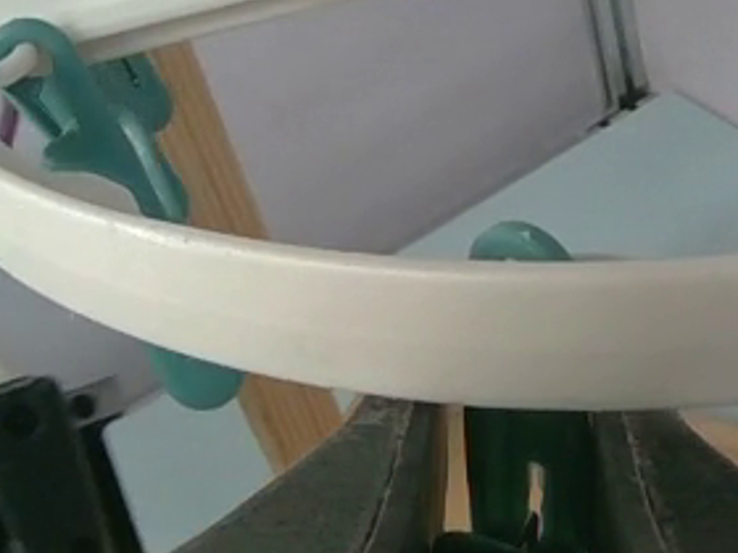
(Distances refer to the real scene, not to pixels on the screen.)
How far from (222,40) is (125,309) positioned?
0.696 m

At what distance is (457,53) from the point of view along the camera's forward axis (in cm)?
88.5

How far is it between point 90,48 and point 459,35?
0.744m

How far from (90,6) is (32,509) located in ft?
0.463

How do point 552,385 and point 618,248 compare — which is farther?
point 618,248

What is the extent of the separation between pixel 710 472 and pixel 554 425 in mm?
21

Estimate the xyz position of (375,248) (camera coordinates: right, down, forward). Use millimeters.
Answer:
(9, -23, 945)

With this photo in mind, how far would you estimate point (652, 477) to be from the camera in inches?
3.67

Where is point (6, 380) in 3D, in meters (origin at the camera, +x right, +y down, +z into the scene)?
(-0.083, 0.024, 0.281)

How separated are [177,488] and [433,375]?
0.679 m

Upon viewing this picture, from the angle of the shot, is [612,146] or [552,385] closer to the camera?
[552,385]

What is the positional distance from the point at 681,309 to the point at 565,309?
1.0 cm

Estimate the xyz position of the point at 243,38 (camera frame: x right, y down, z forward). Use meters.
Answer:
(-0.083, -0.165, 0.799)

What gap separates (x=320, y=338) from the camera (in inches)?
4.30

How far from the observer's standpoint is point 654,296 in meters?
0.098

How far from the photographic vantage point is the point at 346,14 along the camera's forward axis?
2.707 feet

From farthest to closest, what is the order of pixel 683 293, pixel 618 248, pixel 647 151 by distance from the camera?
pixel 647 151, pixel 618 248, pixel 683 293

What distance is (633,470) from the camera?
0.313ft

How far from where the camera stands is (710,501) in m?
0.088

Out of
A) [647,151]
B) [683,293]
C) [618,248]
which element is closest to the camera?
[683,293]

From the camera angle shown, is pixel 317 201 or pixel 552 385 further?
pixel 317 201

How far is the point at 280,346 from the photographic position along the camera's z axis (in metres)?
0.112

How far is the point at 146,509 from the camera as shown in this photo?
2.483ft
